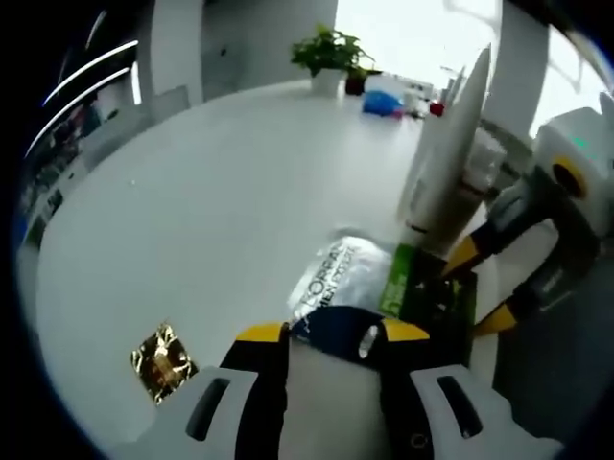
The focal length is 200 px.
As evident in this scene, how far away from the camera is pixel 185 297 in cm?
13.6

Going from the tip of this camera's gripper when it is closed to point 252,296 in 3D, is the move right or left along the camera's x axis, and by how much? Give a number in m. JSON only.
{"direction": "left", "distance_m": 0.055}

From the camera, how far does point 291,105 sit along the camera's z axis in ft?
1.801

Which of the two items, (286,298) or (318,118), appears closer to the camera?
(286,298)

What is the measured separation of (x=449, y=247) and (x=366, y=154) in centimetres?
21.2

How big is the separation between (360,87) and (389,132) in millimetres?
613

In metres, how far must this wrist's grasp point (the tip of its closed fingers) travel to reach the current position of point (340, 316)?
0.020

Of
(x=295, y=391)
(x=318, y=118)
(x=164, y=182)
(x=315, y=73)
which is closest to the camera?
(x=295, y=391)

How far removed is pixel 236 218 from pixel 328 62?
833mm

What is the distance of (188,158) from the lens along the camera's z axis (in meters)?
0.295

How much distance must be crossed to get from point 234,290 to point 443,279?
0.591ft

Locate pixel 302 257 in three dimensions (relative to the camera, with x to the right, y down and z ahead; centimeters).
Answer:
(-2.1, 1.8, 17.4)

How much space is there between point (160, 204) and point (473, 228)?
0.422 meters

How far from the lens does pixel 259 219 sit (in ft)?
0.657

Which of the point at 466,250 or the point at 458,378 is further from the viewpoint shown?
the point at 466,250

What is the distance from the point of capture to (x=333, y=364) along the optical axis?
117mm

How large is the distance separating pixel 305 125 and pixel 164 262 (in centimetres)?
39.0

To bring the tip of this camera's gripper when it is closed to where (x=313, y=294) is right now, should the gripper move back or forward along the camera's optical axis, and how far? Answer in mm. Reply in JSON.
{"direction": "forward", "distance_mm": 26}

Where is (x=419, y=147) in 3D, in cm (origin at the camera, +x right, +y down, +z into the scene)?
(8.6, -8.2, 16.2)

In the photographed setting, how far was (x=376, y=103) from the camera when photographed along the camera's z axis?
512mm

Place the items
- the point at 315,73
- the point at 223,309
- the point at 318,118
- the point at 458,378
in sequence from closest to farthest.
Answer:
the point at 458,378, the point at 223,309, the point at 318,118, the point at 315,73

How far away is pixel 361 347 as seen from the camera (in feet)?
0.408

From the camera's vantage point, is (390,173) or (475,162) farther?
(390,173)

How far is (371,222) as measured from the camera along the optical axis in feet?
0.682

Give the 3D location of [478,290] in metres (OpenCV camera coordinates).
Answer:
(0.151, 0.055, 0.157)

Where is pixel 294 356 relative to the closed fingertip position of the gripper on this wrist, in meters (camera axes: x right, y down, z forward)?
(-0.019, 0.030, -0.005)

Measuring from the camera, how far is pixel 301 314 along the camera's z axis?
0.455 ft
